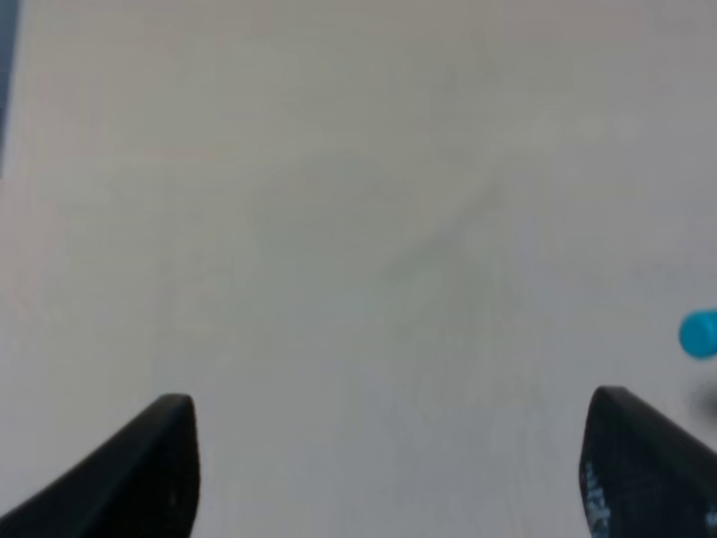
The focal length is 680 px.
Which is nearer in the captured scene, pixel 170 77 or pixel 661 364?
pixel 661 364

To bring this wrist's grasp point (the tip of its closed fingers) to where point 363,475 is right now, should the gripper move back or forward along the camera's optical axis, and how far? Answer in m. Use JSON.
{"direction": "forward", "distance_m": 0.199}

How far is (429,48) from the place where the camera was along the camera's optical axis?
16.50 inches

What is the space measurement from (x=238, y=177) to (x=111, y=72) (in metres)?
0.107

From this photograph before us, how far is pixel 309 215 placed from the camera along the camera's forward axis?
37.5 cm

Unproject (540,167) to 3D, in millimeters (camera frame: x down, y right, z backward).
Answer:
(-60, 100, -388)

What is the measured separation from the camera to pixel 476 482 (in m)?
0.322

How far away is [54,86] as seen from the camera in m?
0.406

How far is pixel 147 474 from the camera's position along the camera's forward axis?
9.2cm

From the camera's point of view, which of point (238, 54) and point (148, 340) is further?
point (238, 54)

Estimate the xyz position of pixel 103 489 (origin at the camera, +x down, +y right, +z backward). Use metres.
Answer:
(0.026, -0.032, -0.083)

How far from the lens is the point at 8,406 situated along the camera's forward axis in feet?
1.093

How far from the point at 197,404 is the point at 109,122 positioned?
176 mm

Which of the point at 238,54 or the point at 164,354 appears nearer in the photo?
the point at 164,354

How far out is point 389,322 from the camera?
353 mm

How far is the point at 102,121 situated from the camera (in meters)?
0.397

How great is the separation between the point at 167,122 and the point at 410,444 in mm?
229

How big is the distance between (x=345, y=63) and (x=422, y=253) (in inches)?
5.24

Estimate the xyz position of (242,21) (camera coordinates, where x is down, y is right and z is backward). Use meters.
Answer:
(-0.156, -0.076, -0.424)

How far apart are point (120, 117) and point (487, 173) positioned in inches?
8.46

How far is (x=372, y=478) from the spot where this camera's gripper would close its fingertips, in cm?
20.9

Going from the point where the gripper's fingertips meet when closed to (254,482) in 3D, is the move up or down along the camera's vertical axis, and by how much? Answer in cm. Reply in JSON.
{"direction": "down", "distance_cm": 6.8}

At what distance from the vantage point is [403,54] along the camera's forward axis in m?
0.417

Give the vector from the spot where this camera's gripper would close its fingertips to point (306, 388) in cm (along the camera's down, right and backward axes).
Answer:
(2.7, -3.3, -21.5)

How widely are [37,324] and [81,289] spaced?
27mm
